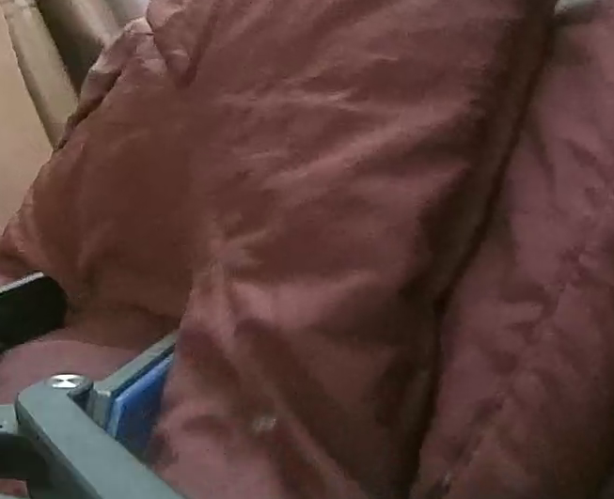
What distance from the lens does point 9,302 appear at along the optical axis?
208 millimetres

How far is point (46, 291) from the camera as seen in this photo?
223 millimetres

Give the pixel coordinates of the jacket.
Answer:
[383, 131]

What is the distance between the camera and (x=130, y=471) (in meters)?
0.074

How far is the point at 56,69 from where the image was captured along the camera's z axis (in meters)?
0.757

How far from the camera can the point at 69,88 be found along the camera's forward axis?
769 mm

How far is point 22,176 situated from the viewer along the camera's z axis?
0.785 m

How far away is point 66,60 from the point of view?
79.4cm
